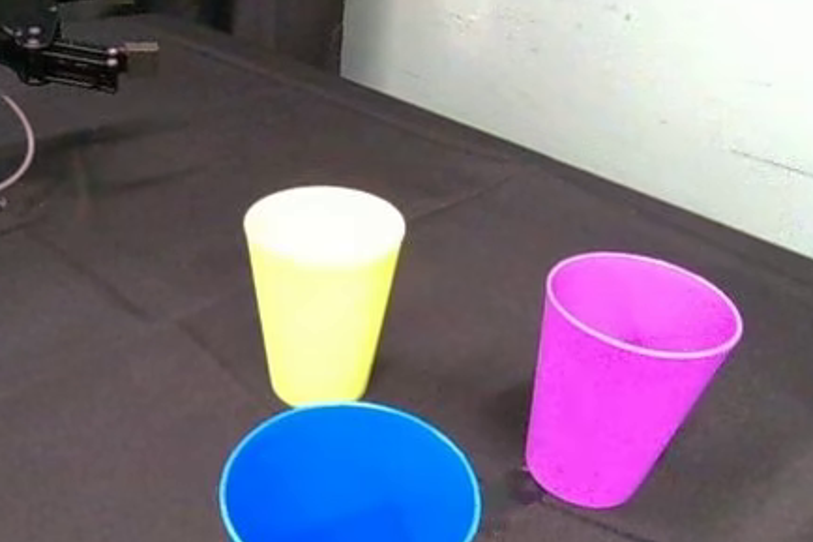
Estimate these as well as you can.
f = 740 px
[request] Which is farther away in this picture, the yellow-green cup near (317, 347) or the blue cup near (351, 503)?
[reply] yellow-green cup
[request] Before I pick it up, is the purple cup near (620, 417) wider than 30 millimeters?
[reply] yep
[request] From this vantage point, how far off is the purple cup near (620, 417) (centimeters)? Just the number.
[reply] 24.8
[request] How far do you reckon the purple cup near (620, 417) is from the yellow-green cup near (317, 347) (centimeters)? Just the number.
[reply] 11.6
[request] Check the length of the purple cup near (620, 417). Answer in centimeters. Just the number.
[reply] 9.4
